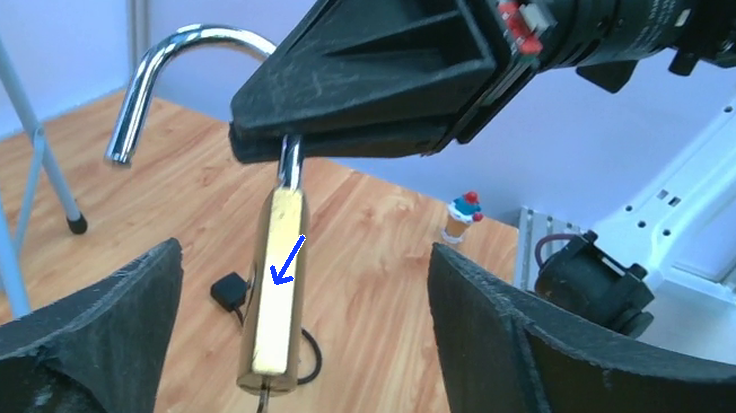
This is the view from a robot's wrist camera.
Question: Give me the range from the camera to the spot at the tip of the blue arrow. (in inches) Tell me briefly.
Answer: I'd estimate 4.8 inches.

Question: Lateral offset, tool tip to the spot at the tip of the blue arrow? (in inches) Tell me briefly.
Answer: Around 0.3 inches to the left.

